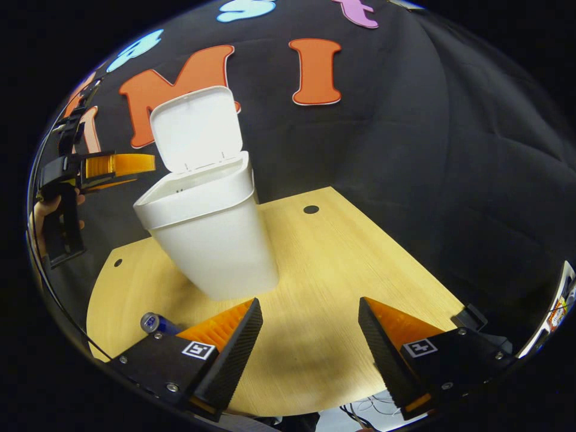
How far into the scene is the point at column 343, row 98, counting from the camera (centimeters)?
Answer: Maybe 47.3 centimeters.
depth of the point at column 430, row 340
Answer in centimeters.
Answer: Close to 5.4 centimeters.
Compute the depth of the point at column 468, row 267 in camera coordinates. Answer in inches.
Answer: I'd estimate 19.1 inches.
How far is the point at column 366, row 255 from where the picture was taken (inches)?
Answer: Around 16.2 inches.
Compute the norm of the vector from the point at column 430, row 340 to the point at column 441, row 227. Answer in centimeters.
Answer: Around 73.0 centimeters.
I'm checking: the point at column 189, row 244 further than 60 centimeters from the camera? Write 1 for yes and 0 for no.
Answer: 0
